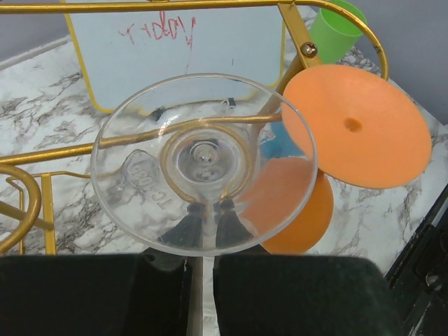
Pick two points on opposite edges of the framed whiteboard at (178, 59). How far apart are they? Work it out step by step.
Real size ≈ 34.9 cm
Endpoints: (80, 63), (284, 55)
Size in pixels = √((284 - 80)² + (63 - 55)²) = 204 px
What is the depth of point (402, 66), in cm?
65.8
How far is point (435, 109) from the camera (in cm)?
66.2
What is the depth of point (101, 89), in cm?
43.4
